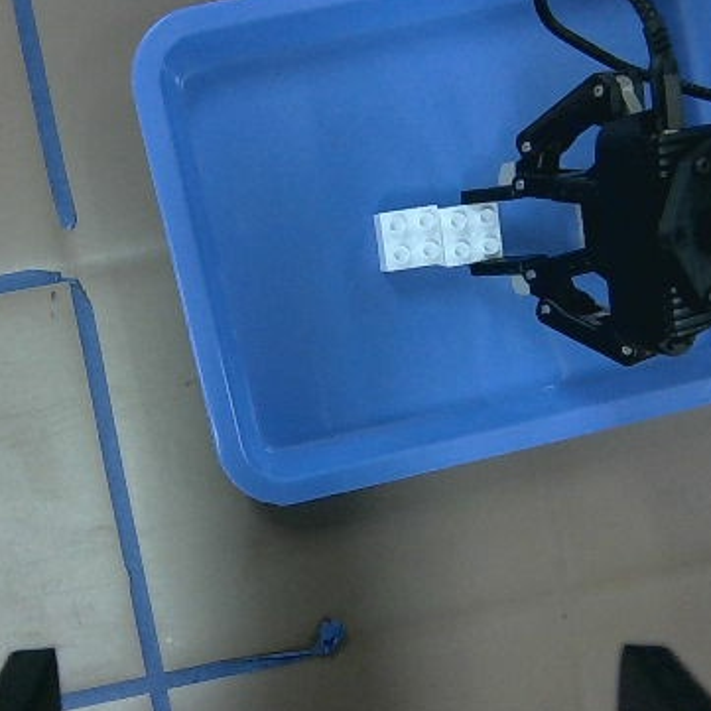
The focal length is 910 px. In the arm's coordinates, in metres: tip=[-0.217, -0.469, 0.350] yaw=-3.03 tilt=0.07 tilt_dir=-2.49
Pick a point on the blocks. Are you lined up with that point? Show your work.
Blocks: pixel (438, 237)
Spot straight below the gripper: (255, 388)
Error right in the image: about 0.099 m
Error up in the image: about 0.084 m
Image right, in the arm's axes = (cos(yaw), sin(yaw)) = (cos(-3.03), sin(-3.03)) = (-0.994, -0.111)
Image up, in the arm's axes = (-sin(yaw), cos(yaw)) = (0.111, -0.994)
Move = error right * image right + error up * image up = 0.099 * (-0.994, -0.111) + 0.084 * (0.111, -0.994) = (-0.089, -0.094) m
Target = tip + move = (-0.217, -0.469) + (-0.089, -0.094) = (-0.306, -0.563) m
Length of the move = sqrt((-0.089)^2 + (-0.094)^2) = 0.129 m
Lined up (within 0.02 m)? 0.129 >= 0.02, so no
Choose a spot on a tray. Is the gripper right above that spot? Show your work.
Tray: pixel (426, 461)
Spot straight below the gripper: (255, 388)
Error right in the image: about 0.091 m
Error up in the image: about -0.038 m
Image right, in the arm's axes = (cos(yaw), sin(yaw)) = (cos(-3.03), sin(-3.03)) = (-0.994, -0.111)
Image up, in the arm's axes = (-sin(yaw), cos(yaw)) = (0.111, -0.994)
Move = error right * image right + error up * image up = 0.091 * (-0.994, -0.111) + (-0.038) * (0.111, -0.994) = (-0.095, 0.028) m
Target = tip + move = (-0.217, -0.469) + (-0.095, 0.028) = (-0.312, -0.441) m
Length of the move = sqrt((-0.095)^2 + 0.028^2) = 0.099 m
Lined up (within 0.02 m)? 0.099 >= 0.02, so no
